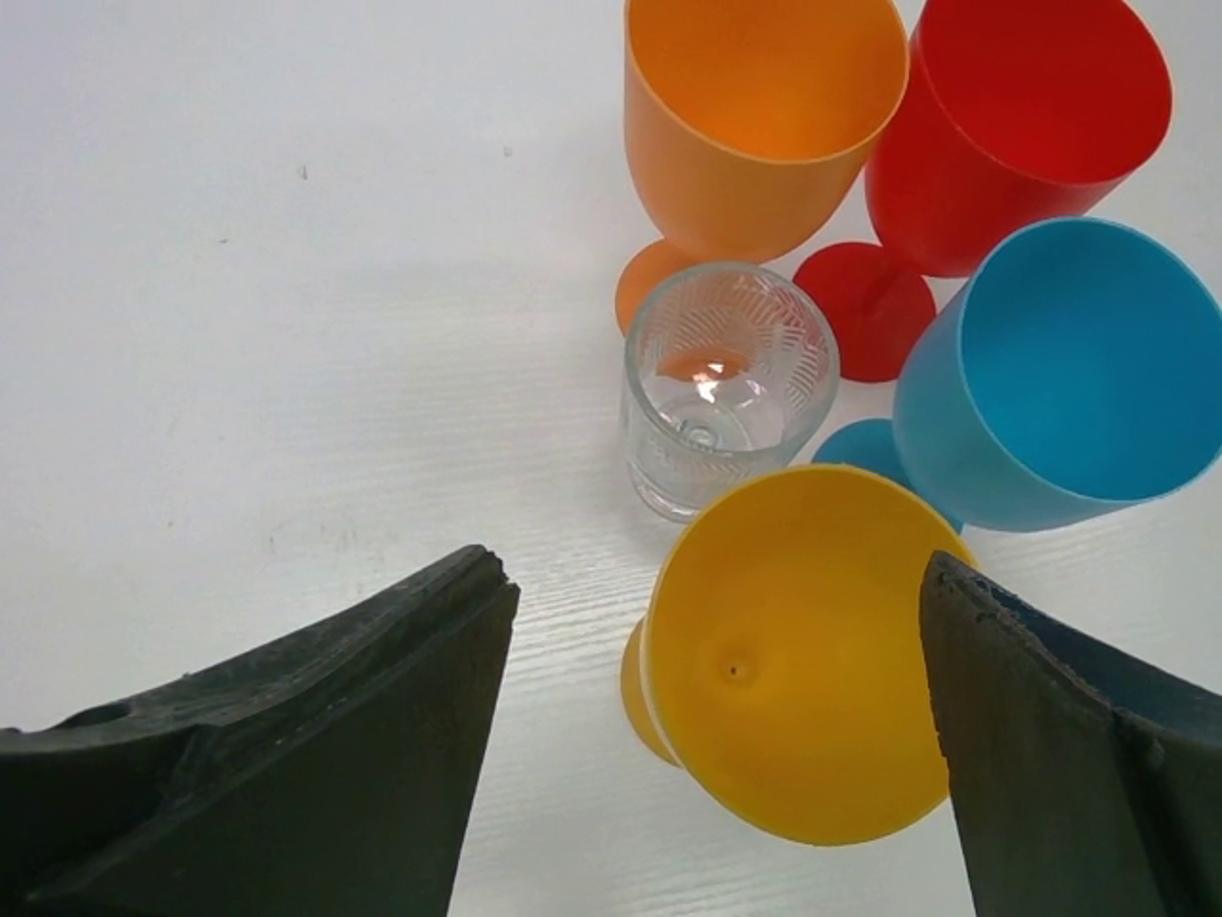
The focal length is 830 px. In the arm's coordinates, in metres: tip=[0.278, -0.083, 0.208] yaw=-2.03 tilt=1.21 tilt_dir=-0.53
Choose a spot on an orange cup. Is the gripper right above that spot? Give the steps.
Orange cup: pixel (762, 77)
Where the gripper would land: (647, 659)
Error right in the image ≈ 0.025 m
Error up in the image ≈ 0.186 m
Image right, in the arm's axes = (cos(yaw), sin(yaw)) = (cos(-2.03), sin(-2.03)) = (-0.443, -0.896)
Image up, in the arm's axes = (-sin(yaw), cos(yaw)) = (0.896, -0.443)
Move = error right * image right + error up * image up = 0.025 * (-0.443, -0.896) + 0.186 * (0.896, -0.443) = (0.156, -0.105) m
New position = tip + move = (0.278, -0.083) + (0.156, -0.105) = (0.434, -0.188) m
Distance to move = sqrt(0.156^2 + (-0.105)^2) = 0.188 m
Lined up (within 0.02 m)? 0.188 >= 0.02, so no
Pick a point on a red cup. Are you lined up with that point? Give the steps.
Red cup: pixel (1032, 119)
Where the gripper would land: (647, 659)
Error right in the image ≈ 0.117 m
Error up in the image ≈ 0.172 m
Image right, in the arm's axes = (cos(yaw), sin(yaw)) = (cos(-2.03), sin(-2.03)) = (-0.443, -0.896)
Image up, in the arm's axes = (-sin(yaw), cos(yaw)) = (0.896, -0.443)
Move = error right * image right + error up * image up = 0.117 * (-0.443, -0.896) + 0.172 * (0.896, -0.443) = (0.102, -0.181) m
New position = tip + move = (0.278, -0.083) + (0.102, -0.181) = (0.380, -0.264) m
Distance to move = sqrt(0.102^2 + (-0.181)^2) = 0.208 m
Lined up (within 0.02 m)? 0.208 >= 0.02, so no
